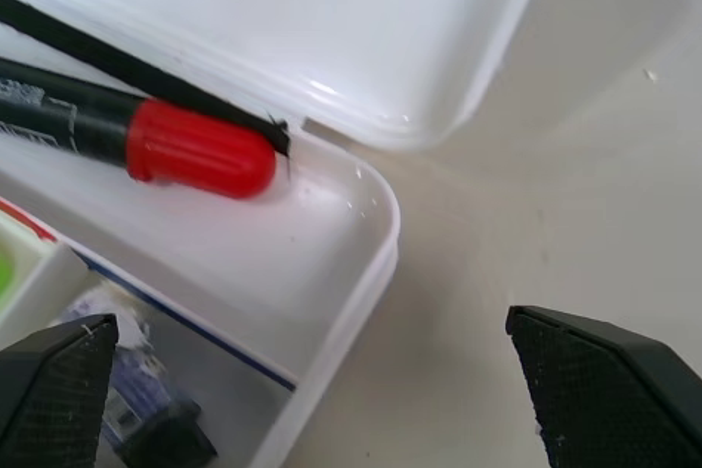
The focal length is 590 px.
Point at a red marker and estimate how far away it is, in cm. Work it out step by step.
Position in the image: (148, 136)
Opposite edges: (35, 142), (54, 73)
Apparent span = √((54 − 35)² + (142 − 73)²) = 72 px
True span ≈ 1.7 cm
Distance = focal length × true span / apparent span = 590 × 1.7 / 72 = 13.9 cm
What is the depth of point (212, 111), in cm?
14.0
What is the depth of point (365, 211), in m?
0.140
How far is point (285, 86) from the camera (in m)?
0.137
